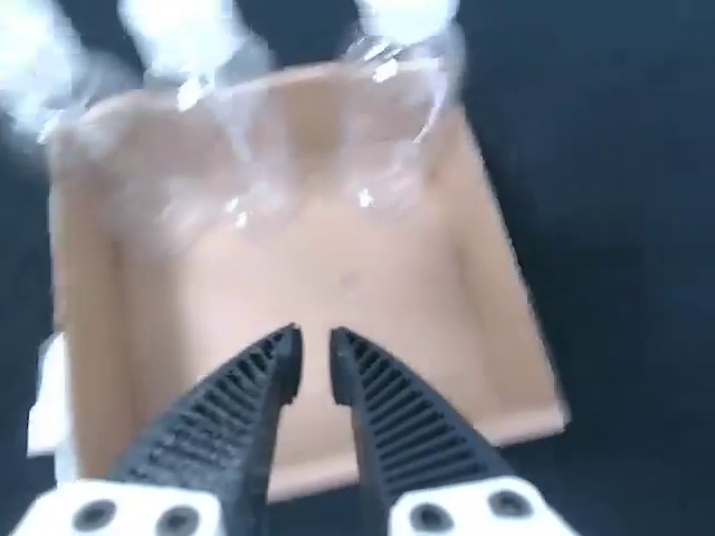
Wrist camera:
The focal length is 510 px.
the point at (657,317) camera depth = 23 cm
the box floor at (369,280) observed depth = 22 cm
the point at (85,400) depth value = 17 cm
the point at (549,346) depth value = 22 cm
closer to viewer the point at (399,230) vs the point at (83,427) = the point at (83,427)
